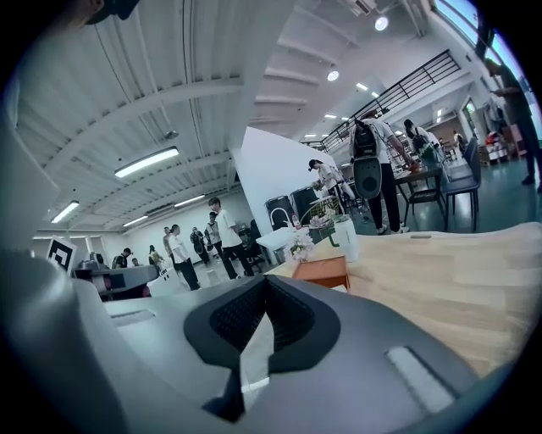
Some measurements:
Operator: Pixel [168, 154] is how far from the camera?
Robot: 1.57 meters
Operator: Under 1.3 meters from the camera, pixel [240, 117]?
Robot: No
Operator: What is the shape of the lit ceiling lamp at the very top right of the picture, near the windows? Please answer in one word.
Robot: Round
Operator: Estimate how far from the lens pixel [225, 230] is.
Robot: 1.98 meters
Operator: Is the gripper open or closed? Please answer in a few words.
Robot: It appears nearly closed.
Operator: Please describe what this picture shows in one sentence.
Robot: A wide-angle view from a gripper shows a wooden tabletop with flowers and an orange-brown object on it, in a large white indoor space where several people are standing.
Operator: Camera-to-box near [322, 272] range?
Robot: 0.49 meters
